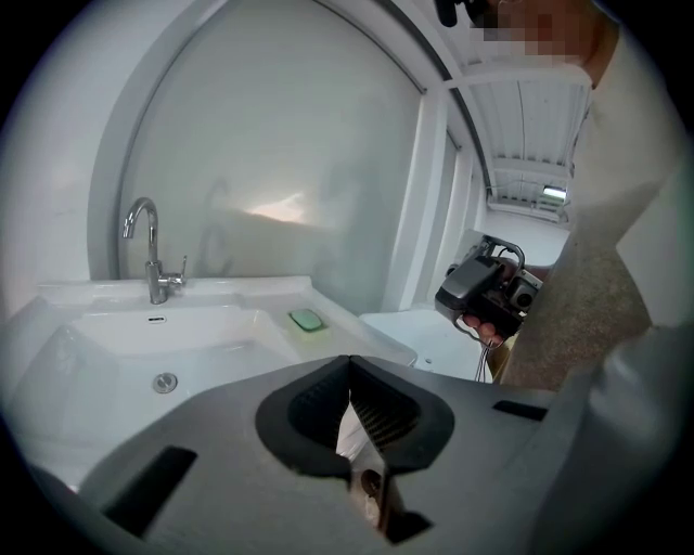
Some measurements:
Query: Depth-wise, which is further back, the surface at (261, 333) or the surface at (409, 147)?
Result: The farther one is the surface at (409, 147).
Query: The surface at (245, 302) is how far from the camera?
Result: Somewhere near 44.8 cm.
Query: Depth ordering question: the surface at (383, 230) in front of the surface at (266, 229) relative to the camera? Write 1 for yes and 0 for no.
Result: 0
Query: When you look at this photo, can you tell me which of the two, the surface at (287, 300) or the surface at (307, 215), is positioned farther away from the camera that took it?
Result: The surface at (307, 215), I'd say.
